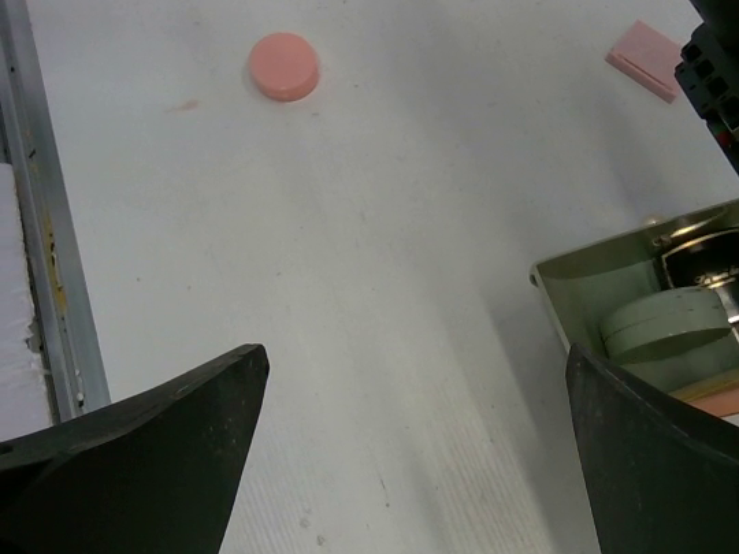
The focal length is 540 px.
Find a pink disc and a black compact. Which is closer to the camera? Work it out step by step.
Pink disc: pixel (283, 63), depth ≈ 44.2 cm
Black compact: pixel (721, 261), depth ≈ 36.6 cm
Depths: 36.6 < 44.2
Answer: black compact
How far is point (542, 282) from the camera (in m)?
0.324
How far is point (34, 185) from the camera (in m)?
0.418
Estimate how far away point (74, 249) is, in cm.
40.2
